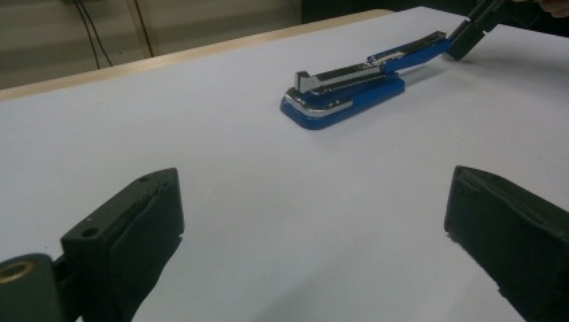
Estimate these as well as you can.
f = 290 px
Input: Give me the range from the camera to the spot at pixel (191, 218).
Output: About 18.6 centimetres.
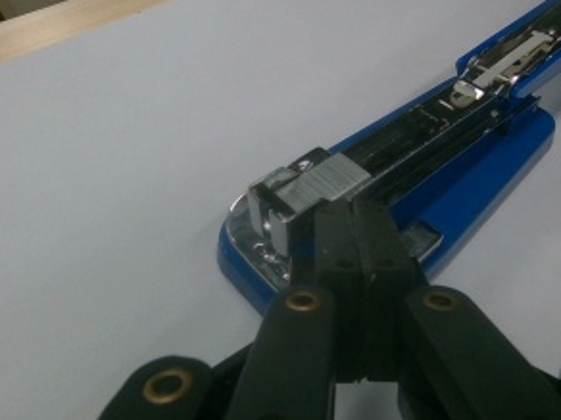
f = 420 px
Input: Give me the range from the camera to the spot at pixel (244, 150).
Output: About 16.8 centimetres.
